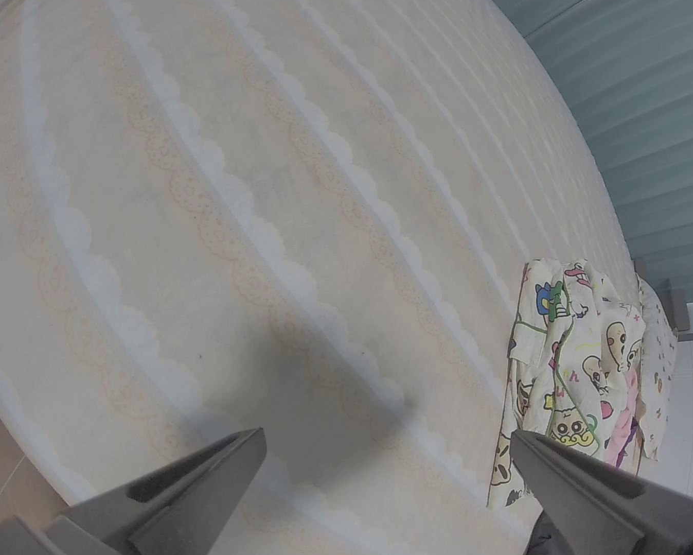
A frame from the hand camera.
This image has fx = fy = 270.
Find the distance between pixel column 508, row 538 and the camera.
It's 16.6 cm away.

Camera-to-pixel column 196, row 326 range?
11.3 cm from the camera.

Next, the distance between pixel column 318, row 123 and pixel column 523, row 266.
They're about 24.3 cm apart.

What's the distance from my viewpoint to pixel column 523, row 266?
Pixel column 523, row 266 sits about 25.1 cm away.

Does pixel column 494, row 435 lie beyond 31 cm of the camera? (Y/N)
N.

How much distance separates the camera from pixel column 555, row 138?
It's about 44.8 cm away.

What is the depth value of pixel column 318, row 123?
Roughly 16.7 cm from the viewpoint.

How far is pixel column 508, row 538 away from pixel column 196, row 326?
approx 34.3 cm

